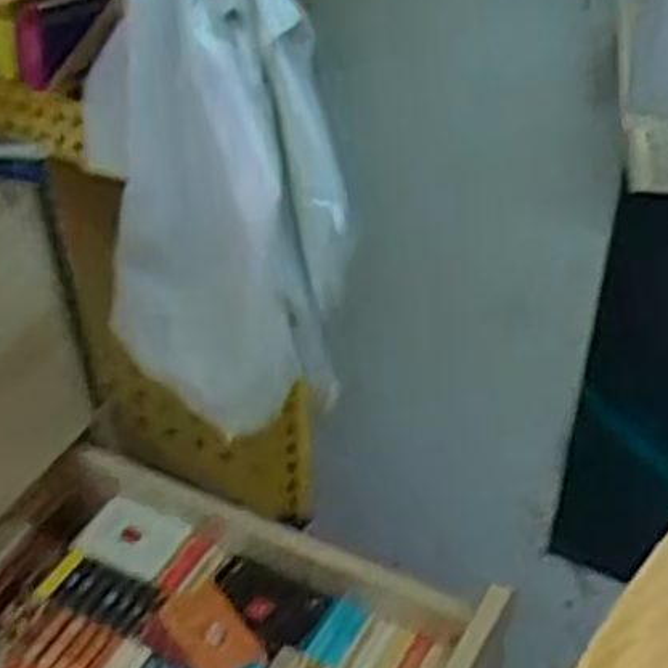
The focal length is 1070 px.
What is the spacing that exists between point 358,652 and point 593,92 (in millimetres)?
463

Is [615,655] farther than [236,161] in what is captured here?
No

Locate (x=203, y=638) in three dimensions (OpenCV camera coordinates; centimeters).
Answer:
(-10.3, 23.9, 81.5)

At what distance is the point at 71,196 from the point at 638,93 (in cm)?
39.5

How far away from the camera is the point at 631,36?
71.6cm

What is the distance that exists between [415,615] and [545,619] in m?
0.348

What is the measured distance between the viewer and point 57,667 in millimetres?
830

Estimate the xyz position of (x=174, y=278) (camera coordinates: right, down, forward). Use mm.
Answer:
(-108, -36, 734)

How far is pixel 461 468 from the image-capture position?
1089 millimetres

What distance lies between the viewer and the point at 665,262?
0.819 meters

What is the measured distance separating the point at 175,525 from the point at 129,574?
0.198 ft

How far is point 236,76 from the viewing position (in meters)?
0.657

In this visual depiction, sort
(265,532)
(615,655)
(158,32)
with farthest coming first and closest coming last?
(265,532), (158,32), (615,655)

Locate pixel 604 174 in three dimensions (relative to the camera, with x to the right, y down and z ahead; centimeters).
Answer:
(20.9, -12.0, 87.4)

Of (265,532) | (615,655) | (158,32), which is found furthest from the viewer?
(265,532)

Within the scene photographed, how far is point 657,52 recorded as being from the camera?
2.280 ft

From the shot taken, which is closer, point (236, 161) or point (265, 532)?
point (236, 161)

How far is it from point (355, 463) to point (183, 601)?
0.922ft

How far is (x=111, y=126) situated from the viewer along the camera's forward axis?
0.711 metres

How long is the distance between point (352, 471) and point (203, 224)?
0.434 meters

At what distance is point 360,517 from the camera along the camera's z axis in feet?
3.666

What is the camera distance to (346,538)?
113.6cm
